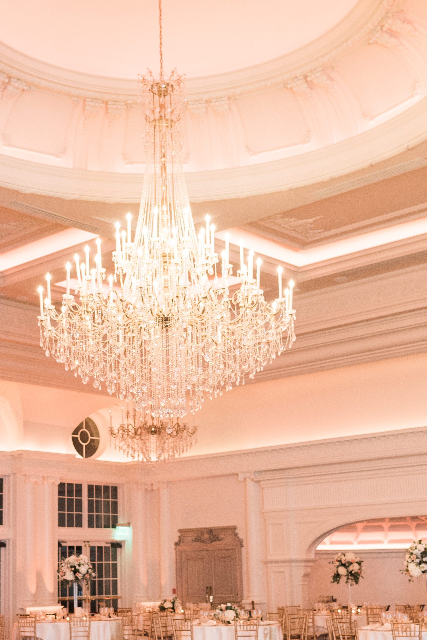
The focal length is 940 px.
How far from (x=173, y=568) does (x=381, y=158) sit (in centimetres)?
1214

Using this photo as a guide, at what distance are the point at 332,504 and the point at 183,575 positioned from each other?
4133 mm

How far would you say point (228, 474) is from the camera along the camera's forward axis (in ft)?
61.9

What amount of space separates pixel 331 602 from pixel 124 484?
5.23 meters

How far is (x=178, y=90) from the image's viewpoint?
8501mm

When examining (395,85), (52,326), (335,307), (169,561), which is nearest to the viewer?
(395,85)

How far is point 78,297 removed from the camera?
11.1 meters

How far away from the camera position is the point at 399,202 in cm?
1219

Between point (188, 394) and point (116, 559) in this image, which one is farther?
point (116, 559)

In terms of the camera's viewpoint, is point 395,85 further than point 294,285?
No

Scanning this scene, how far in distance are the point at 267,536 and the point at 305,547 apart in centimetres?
88

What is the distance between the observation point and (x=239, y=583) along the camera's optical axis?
18.3 meters

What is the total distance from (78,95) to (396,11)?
3383mm

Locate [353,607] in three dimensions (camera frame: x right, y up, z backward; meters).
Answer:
(2.39, -4.92, -15.90)

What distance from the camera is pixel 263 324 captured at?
27.3 feet

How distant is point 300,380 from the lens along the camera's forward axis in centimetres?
1790

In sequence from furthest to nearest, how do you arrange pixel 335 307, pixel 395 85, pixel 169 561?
1. pixel 169 561
2. pixel 335 307
3. pixel 395 85

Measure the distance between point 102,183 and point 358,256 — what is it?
173 inches

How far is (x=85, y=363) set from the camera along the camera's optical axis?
27.7 ft

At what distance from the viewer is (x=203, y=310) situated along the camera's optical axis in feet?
26.0

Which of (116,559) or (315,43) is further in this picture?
(116,559)

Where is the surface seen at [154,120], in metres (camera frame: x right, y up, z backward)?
(-0.51, 1.72, -8.31)

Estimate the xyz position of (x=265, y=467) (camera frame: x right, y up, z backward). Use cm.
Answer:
(101, -285, -1810)
